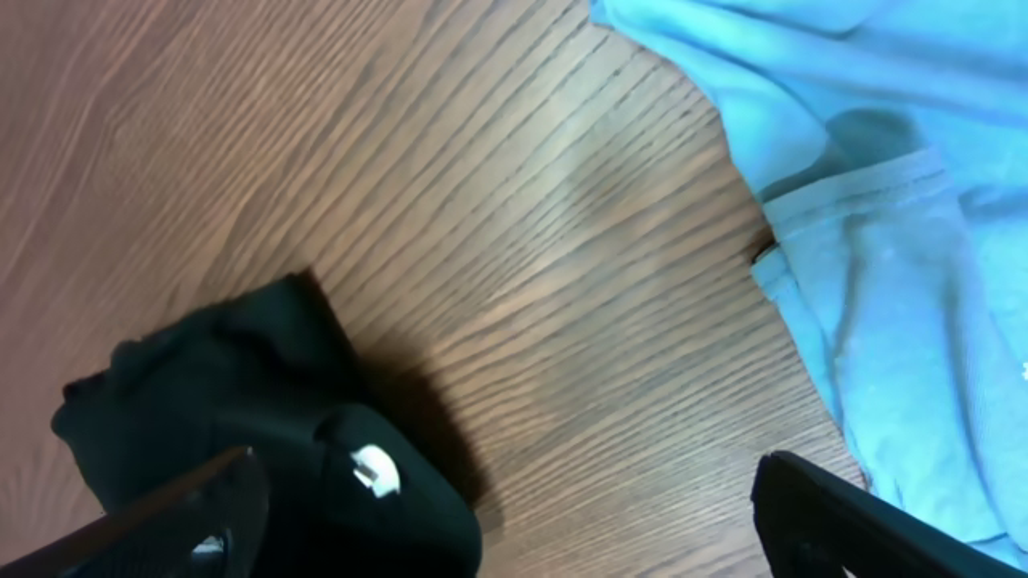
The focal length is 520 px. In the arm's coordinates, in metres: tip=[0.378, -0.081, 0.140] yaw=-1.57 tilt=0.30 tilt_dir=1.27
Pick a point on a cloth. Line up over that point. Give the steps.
Cloth: pixel (864, 90)
Spot straight below the gripper: (608, 258)
Gap right in the image ≈ 0.083 m
Gap up in the image ≈ 0.069 m
Image right, in the arm's axes = (cos(yaw), sin(yaw)) = (cos(-1.57), sin(-1.57)) = (0.001, -1.000)
Image up, in the arm's axes = (-sin(yaw), cos(yaw)) = (1.000, 0.001)
Move = gap right × image right + gap up × image up = 0.083 × (0.001, -1.000) + 0.069 × (1.000, 0.001) = (0.069, -0.083) m
New position = tip + move = (0.378, -0.081) + (0.069, -0.083) = (0.447, -0.164) m
Distance to move = √(0.069² + (-0.083)²) = 0.108 m
Lined up already (within 0.02 m)? 0.108 ≥ 0.02, so no
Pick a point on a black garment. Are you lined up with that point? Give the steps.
Black garment: pixel (241, 378)
Spot straight below the gripper: (608, 258)
Gap right in the image ≈ -0.196 m
Gap up in the image ≈ -0.082 m
Image right, in the arm's axes = (cos(yaw), sin(yaw)) = (cos(-1.57), sin(-1.57)) = (0.001, -1.000)
Image up, in the arm's axes = (-sin(yaw), cos(yaw)) = (1.000, 0.001)
Move = gap right × image right + gap up × image up = -0.196 × (0.001, -1.000) + (-0.082) × (1.000, 0.001) = (-0.082, 0.196) m
New position = tip + move = (0.378, -0.081) + (-0.082, 0.196) = (0.296, 0.115) m
Distance to move = √((-0.082)² + 0.196²) = 0.212 m
Lined up (within 0.02 m)? 0.212 ≥ 0.02, so no
